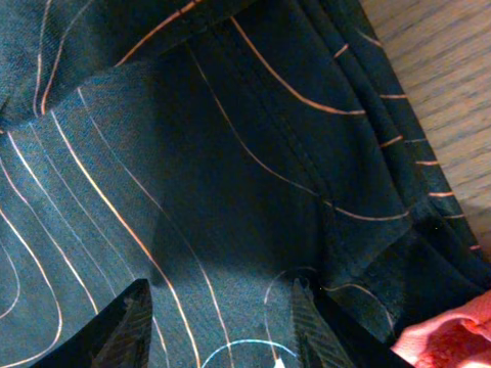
the patterned cloth at pixel (172, 142) left or right of hand	left
end effector to the patterned cloth at pixel (172, 142) axial (centimetres)	1.5
